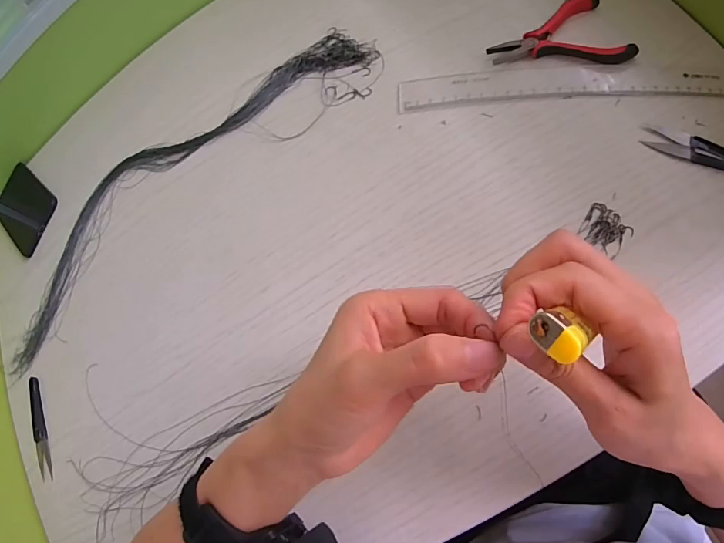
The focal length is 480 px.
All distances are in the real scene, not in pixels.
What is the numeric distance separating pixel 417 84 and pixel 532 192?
0.133 m

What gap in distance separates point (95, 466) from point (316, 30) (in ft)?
1.468

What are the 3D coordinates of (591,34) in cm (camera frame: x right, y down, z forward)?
(18.0, -20.5, 32.7)

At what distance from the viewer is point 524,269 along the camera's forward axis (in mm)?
187

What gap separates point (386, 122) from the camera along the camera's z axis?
358 mm

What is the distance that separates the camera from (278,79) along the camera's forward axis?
1.328 feet

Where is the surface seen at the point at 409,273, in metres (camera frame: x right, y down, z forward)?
(0.031, 0.001, 0.314)

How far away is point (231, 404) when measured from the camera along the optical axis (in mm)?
327

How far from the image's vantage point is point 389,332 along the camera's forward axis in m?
0.210

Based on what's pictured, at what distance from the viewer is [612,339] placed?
16.0 centimetres

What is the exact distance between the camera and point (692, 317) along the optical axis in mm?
248

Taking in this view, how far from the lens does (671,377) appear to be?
15.1cm

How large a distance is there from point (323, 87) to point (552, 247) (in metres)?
0.277

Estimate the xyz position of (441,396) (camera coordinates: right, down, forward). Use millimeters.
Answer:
(48, 77, 284)

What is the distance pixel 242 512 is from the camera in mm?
222
